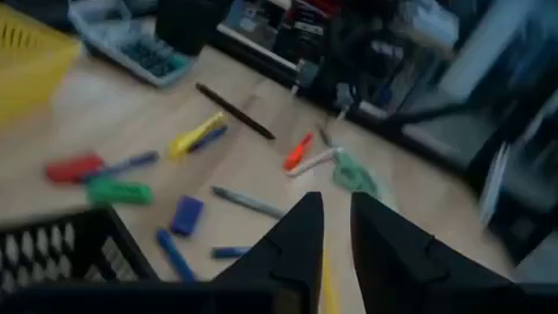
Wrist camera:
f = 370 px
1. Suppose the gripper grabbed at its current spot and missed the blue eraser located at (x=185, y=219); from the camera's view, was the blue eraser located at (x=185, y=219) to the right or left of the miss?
left
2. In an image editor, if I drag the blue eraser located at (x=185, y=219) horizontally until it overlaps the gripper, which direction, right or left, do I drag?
right
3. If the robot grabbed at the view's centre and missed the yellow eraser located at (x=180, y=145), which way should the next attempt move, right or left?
left
